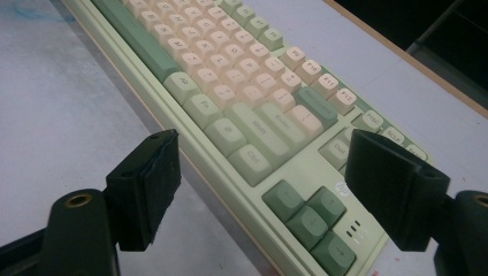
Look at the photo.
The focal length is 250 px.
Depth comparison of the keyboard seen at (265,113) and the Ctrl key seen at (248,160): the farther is the keyboard.
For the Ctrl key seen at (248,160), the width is 2 centimetres.
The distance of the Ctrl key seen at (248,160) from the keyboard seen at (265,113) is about 4 centimetres.
